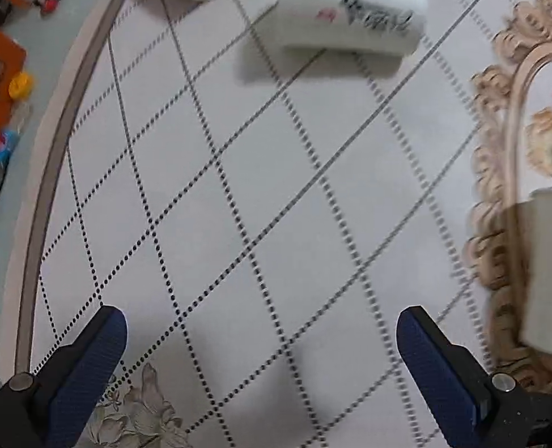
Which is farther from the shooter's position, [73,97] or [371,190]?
[73,97]

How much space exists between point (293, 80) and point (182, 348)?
0.628 ft

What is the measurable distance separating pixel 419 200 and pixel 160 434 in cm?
23.3

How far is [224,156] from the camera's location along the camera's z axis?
0.725ft

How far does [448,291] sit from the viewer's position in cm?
19.0

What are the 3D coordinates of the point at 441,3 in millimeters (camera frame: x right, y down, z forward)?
(135, -173, 213)

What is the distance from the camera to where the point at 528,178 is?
7.44 inches

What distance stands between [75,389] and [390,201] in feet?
0.613

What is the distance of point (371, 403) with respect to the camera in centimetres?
18.7

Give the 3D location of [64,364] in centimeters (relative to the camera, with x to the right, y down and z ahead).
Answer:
(-5.5, 3.8, 7.4)

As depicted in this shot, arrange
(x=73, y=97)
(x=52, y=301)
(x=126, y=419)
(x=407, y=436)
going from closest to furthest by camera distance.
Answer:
(x=407, y=436) < (x=126, y=419) < (x=52, y=301) < (x=73, y=97)

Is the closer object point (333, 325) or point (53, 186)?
point (333, 325)

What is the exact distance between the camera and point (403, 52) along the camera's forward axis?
19.3 centimetres

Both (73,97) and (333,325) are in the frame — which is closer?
(333,325)

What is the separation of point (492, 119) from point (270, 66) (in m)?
0.160

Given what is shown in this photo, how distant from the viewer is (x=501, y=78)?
20.0 centimetres

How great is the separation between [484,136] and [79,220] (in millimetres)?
295

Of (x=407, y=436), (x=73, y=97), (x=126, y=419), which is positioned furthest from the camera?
(x=73, y=97)

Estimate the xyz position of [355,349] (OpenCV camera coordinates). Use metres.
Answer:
(0.048, 0.075, 0.194)

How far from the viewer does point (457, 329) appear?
0.610ft

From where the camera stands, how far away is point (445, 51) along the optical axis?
0.208m

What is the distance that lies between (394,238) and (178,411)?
179 millimetres

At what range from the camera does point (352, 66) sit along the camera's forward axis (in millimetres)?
217
